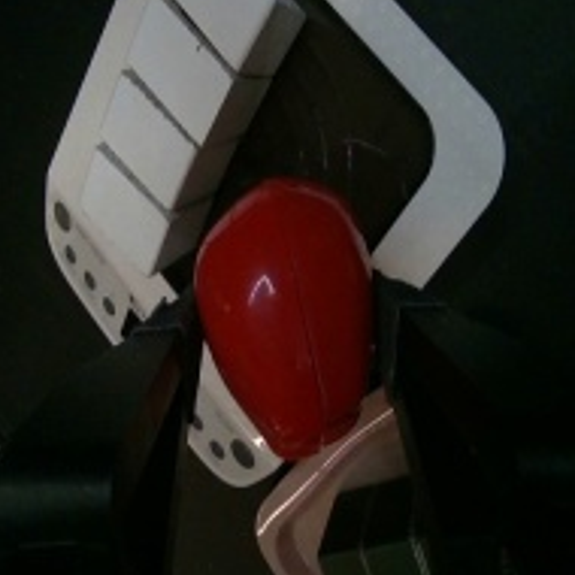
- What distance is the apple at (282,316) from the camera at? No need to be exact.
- Around 4in.
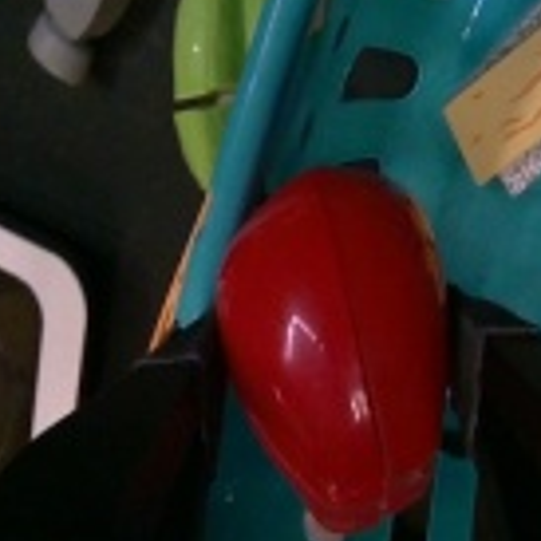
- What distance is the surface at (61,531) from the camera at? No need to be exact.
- Around 3in.
